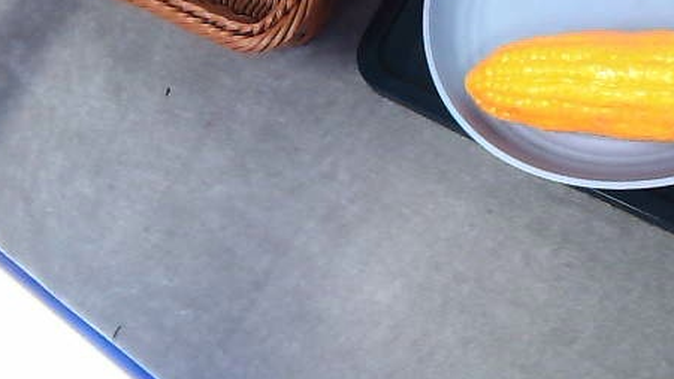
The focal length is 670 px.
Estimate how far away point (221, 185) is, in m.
0.410
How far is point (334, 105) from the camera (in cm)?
39.2
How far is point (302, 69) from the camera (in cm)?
40.6
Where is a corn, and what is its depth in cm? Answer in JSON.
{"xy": [673, 85], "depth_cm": 27.4}
